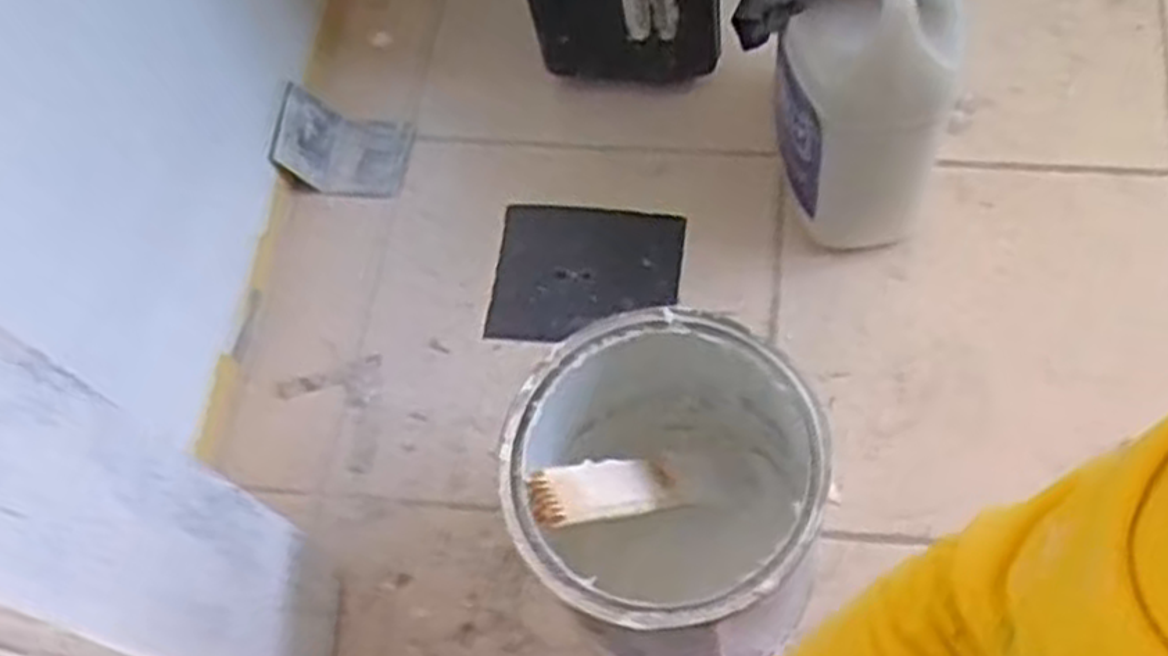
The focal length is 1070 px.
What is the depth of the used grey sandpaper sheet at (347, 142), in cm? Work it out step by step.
Endpoints: (275, 127), (405, 174)
Real span ≈ 10.9 cm
Span in pixels = √((405 - 275)² + (174 - 127)²) = 138 px
Distance = focal length · real span / span in pixels = 1070 · 10.9 / 138 = 84.5 cm
